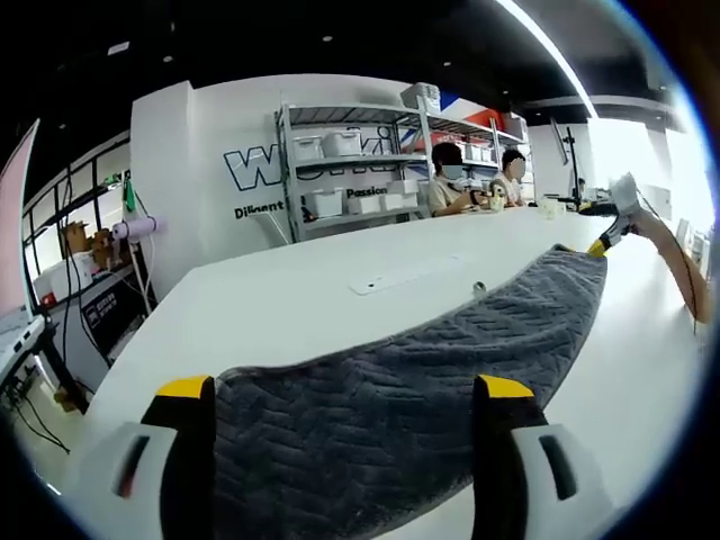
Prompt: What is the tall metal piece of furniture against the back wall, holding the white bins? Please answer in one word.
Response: Shelves

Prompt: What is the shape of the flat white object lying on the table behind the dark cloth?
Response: It is a long, thin strip.

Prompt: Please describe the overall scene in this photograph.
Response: The photograph shows a wide-angle view of an indoor workspace, with a dark grey textured cloth spread across a large white table. Yellow-tipped gripper jaws are visible in the foreground, and another gripper is near the far end of the cloth. In the background, people are seated near metal shelves holding white containers, and there is lettering on the white wall.

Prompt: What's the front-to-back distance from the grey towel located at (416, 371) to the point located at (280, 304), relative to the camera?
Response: 7.9 inches

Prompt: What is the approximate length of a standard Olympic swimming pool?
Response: A standard Olympic swimming pool is 50 metres long.

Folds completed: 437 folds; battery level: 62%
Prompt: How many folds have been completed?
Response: 437 folds

